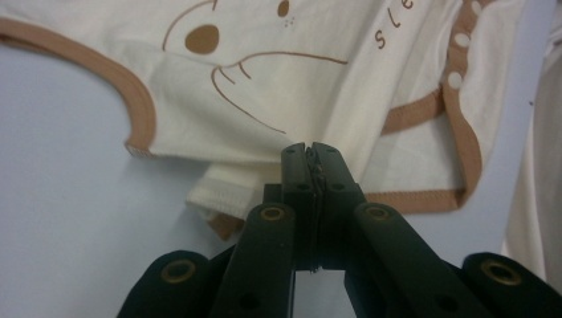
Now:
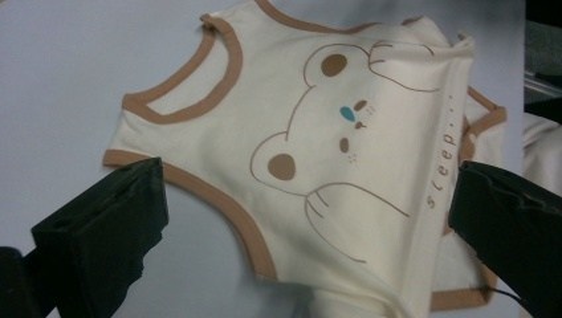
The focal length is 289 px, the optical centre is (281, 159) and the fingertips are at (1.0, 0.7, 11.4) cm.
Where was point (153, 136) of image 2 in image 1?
[45, 3]
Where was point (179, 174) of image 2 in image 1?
[74, 47]
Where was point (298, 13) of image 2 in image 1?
out of view
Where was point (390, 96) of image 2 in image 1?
out of view
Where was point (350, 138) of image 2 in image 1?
[294, 2]
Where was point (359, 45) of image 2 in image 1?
out of view
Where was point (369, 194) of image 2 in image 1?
[302, 56]
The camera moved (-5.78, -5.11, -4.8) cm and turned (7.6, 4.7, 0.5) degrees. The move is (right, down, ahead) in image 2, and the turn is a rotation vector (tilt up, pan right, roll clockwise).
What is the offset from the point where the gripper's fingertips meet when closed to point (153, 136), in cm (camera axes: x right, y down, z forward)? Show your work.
Match in image 1: (45, 3)
Lens distortion: small
Without the rotation = (45, 3) rotated by (-7.6, -4.7, -0.5) degrees = (18, 42)
Shift in x = 18 − 153 = -135 px
Pixels from centre = 18 − 281 = -263 px
Depth = (focal length × move right − pixels from centre × move ahead) / shift = (289 × (-5.78) − (-263) × (-4.8)) / (-135) = (-1670.42 − 1262.4) / (-135) = -2932.82 / (-135) = 21.7 cm
Right of the camera = (x − centre x) × depth / focal length = (153 − 281) × 21.7 / 289 = -9.6 cm
Down from the camera = (y − centre y) × depth / focal length = (136 − 159) × 21.7 / 289 = -1.7 cm
Offset = (right, down, depth) − fingertips = (-9.6, -1.7, 21.7) − (1.0, 0.7, 11.4) = (-10.6, -2.4, 10.3) cm
Would closing now pinch that exact spot? no
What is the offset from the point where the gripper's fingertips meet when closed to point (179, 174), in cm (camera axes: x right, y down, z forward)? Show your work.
Match in image 1: (74, 47)
Lens distortion: small
Without the rotation = (74, 47) rotated by (-7.6, -4.7, -0.5) degrees = (45, 85)
Shift in x = 45 − 179 = -134 px
Pixels from centre = 45 − 281 = -236 px
Depth = (focal length × move right − pixels from centre × move ahead) / shift = (289 × (-5.78) − (-236) × (-4.8)) / (-134) = (-1670.42 − 1132.8) / (-134) = -2803.22 / (-134) = 20.9 cm
Right of the camera = (x − centre x) × depth / focal length = (179 − 281) × 20.9 / 289 = -7.4 cm
Down from the camera = (y − centre y) × depth / focal length = (174 − 159) × 20.9 / 289 = 1.1 cm
Offset = (right, down, depth) − fingertips = (-7.4, 1.1, 20.9) − (1.0, 0.7, 11.4) = (-8.4, 0.4, 9.5) cm
Would closing now pinch that exact spot? no
